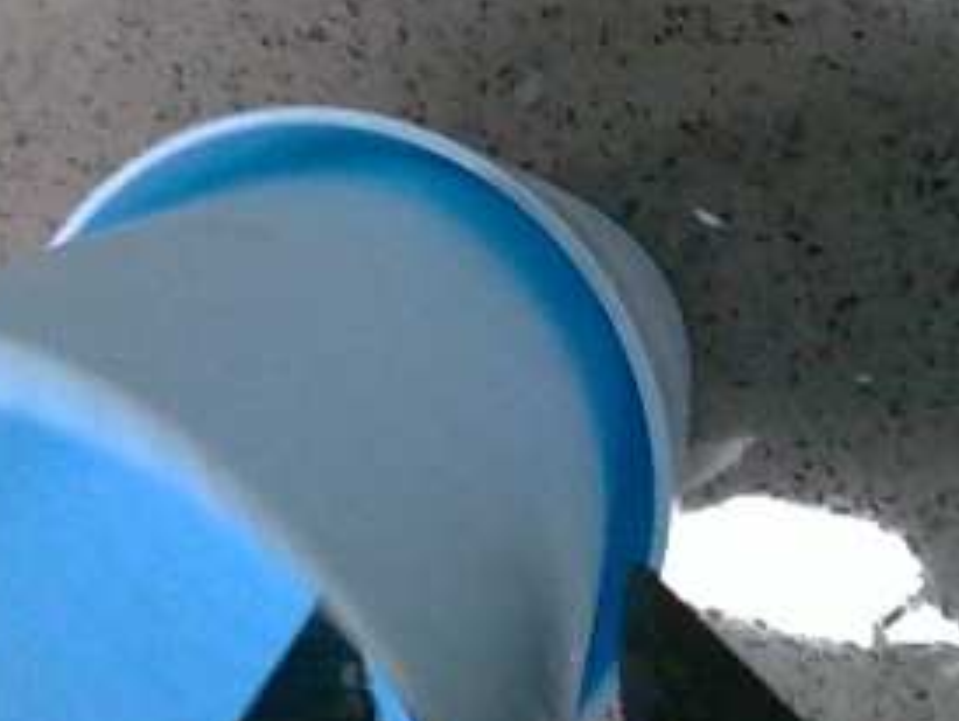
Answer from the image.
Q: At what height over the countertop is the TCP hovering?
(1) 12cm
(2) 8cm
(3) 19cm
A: 1
